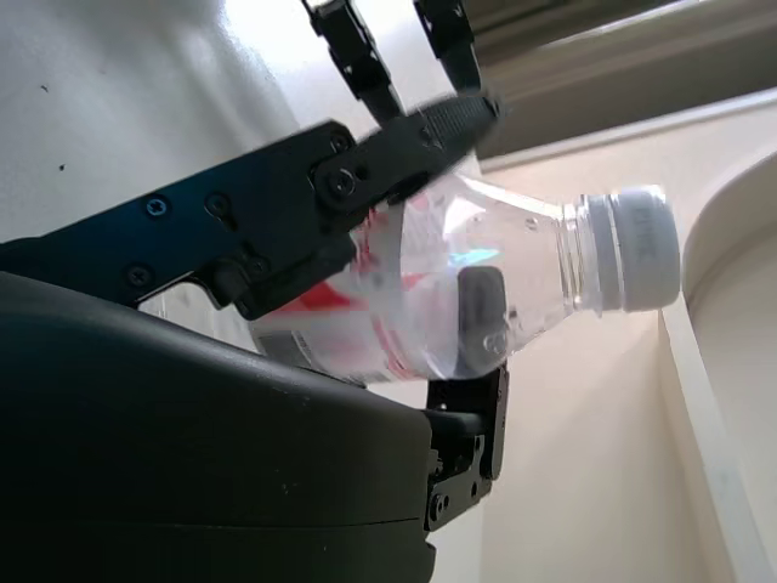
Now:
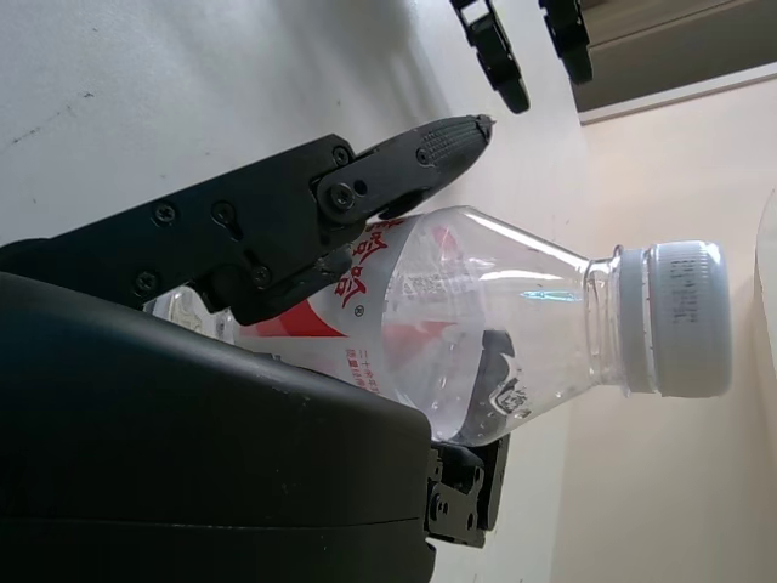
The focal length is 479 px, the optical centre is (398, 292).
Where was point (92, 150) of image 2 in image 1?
out of view
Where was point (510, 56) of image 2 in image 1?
[374, 54]
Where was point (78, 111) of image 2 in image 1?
out of view
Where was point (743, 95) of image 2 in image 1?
[626, 146]
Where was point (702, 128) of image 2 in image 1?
[592, 176]
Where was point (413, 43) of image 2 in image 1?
[231, 24]
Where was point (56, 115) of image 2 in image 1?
out of view
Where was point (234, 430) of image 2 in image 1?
on the gripper
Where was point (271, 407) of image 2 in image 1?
on the gripper
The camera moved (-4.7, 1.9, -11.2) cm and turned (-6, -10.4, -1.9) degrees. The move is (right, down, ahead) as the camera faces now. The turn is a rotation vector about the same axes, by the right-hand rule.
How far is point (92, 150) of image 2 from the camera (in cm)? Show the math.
Match in image 1: out of view, so can't triangulate
Depth by eye: about 15.7 cm
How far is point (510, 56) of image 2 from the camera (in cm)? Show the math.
Match in image 1: (374, 54)
Lens distortion: small
Corrected for the turn = (374, 54) rotated by (6, 10.4, 1.9) degrees = (472, -14)
Shift in y = -14 - 56 = -70 px
Pixels from centre = -14 - 292 = -306 px
Depth = (focal length * move down - pixels from centre * move ahead) / shift = (479 * 1.9 - (-306) * (-11.2)) / (-70) = (910.1 - 3427.2) / (-70) = -2517.1 / (-70) = 36.0 cm
